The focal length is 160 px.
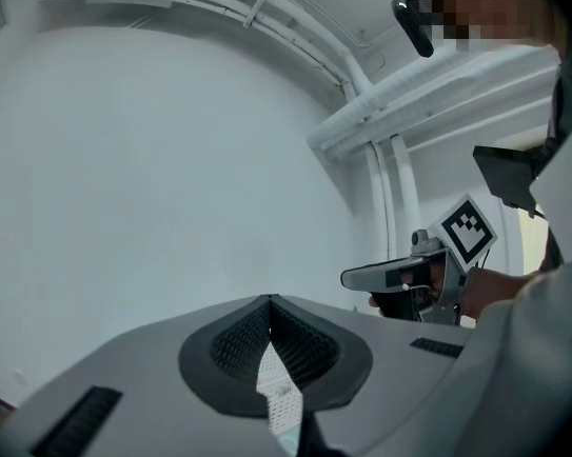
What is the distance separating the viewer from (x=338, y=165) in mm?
1202

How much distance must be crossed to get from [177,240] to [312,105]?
1.409m

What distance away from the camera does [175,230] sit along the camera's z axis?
1.618 feet

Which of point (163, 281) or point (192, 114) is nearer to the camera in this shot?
point (163, 281)

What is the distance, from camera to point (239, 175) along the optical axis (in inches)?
26.57

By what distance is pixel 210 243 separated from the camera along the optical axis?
0.567 meters

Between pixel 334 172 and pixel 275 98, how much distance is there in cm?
68.3

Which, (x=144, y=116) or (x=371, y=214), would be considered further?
(x=371, y=214)

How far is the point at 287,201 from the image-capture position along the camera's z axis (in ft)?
2.720

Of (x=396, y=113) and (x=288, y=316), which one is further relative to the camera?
(x=396, y=113)

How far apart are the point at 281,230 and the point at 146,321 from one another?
681 millimetres

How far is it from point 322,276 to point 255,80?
1343mm

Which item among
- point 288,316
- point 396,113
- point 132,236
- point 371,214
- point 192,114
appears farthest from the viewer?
point 371,214

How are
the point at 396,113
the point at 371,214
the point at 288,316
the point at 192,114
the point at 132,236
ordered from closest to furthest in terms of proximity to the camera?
the point at 288,316, the point at 132,236, the point at 192,114, the point at 396,113, the point at 371,214

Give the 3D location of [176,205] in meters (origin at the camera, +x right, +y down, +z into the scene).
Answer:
(-0.402, -0.080, 0.502)

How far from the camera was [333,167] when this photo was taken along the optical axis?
115.0 cm

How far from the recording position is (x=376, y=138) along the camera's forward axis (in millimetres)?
867

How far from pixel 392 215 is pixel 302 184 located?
57.1cm

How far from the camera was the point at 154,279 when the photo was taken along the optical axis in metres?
0.430

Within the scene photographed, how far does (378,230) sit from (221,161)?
0.932m

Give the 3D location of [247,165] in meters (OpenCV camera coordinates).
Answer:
(-0.182, -0.298, 0.704)

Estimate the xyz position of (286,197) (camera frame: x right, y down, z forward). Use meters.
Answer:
(0.001, -0.164, 0.828)

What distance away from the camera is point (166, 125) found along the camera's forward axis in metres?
0.483
